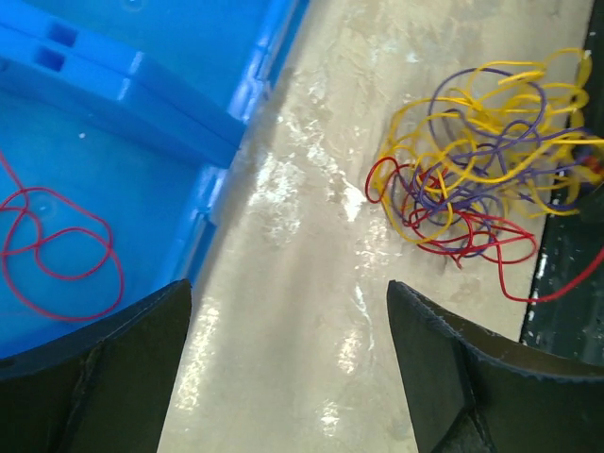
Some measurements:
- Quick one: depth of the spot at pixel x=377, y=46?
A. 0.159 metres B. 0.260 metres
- B. 0.260 metres
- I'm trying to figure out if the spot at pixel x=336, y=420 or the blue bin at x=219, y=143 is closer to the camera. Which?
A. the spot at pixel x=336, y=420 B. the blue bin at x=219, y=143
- B. the blue bin at x=219, y=143
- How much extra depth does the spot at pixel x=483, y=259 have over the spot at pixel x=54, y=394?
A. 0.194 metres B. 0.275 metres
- A. 0.194 metres
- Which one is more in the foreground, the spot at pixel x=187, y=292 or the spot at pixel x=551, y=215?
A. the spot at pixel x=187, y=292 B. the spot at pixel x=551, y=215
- A. the spot at pixel x=187, y=292
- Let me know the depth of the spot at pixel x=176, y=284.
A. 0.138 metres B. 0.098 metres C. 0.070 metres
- A. 0.138 metres
